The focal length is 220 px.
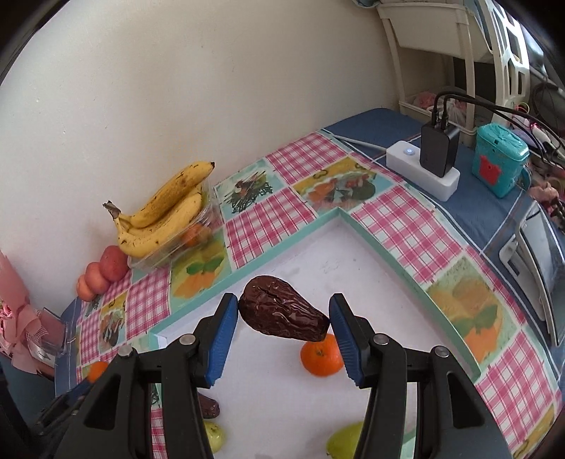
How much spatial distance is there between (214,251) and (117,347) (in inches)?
10.37

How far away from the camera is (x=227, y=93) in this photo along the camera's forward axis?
1.055 feet

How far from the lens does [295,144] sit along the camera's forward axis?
40.7 centimetres

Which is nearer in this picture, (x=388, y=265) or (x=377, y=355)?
(x=377, y=355)

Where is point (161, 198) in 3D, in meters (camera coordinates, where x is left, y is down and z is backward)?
(0.190, -0.069, -0.300)

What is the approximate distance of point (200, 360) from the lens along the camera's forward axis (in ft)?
0.21

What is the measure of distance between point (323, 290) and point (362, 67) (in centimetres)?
48.4

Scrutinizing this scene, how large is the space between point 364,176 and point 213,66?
1.066ft

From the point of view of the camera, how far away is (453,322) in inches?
5.85

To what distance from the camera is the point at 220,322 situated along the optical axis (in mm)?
86

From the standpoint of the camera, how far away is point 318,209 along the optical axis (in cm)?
27.9

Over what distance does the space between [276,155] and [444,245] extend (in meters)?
0.34

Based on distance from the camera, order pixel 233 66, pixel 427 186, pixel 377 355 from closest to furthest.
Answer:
pixel 377 355, pixel 427 186, pixel 233 66

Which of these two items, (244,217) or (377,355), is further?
(244,217)

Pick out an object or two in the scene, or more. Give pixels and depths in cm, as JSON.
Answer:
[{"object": "date", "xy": [283, 309], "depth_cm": 11.1}]

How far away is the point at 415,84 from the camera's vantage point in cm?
35.6

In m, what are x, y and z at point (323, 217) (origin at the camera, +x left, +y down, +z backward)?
(-0.046, -0.028, -0.233)

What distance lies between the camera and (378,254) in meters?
0.20
